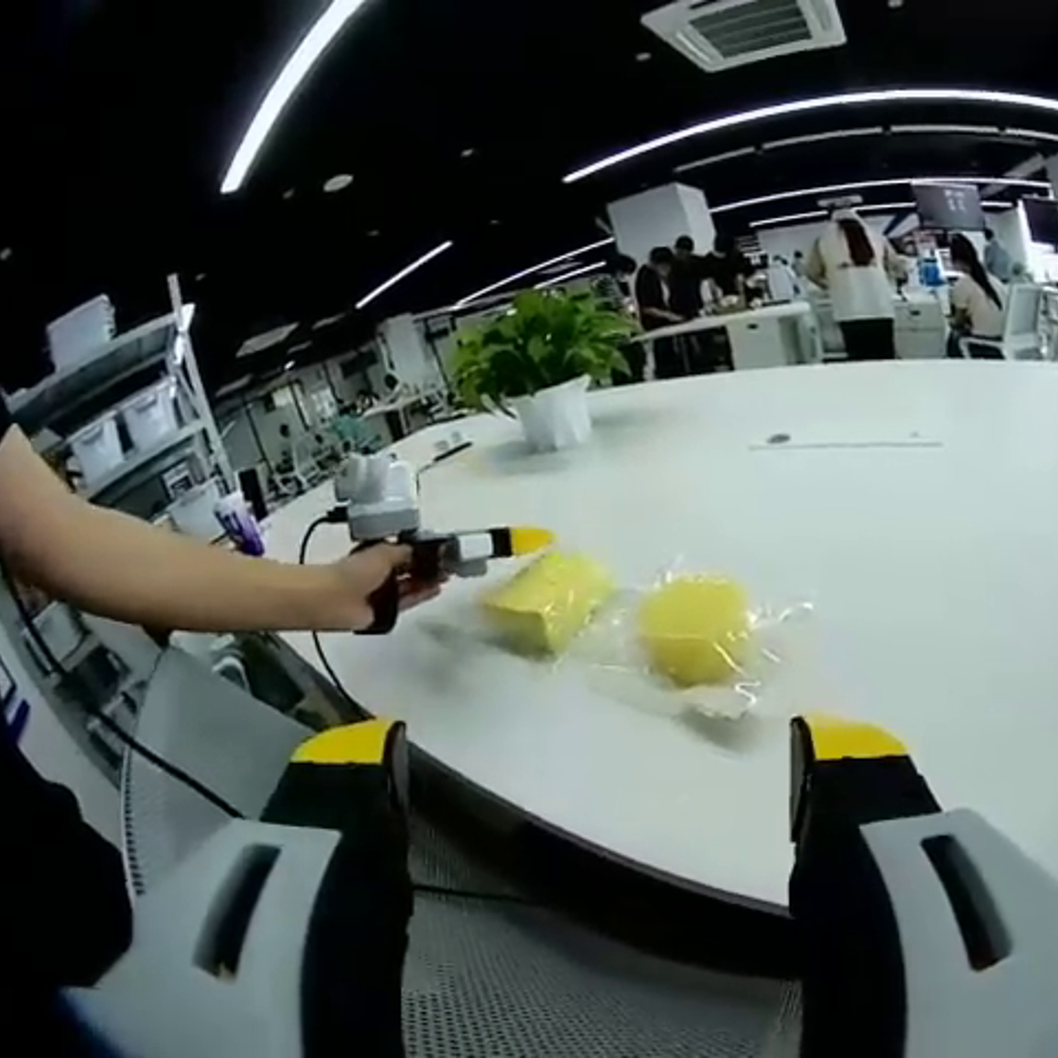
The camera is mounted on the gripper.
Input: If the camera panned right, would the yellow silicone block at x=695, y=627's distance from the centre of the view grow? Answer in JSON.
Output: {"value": "no"}
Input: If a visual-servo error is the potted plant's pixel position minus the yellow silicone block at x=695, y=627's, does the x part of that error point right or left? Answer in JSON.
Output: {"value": "left"}
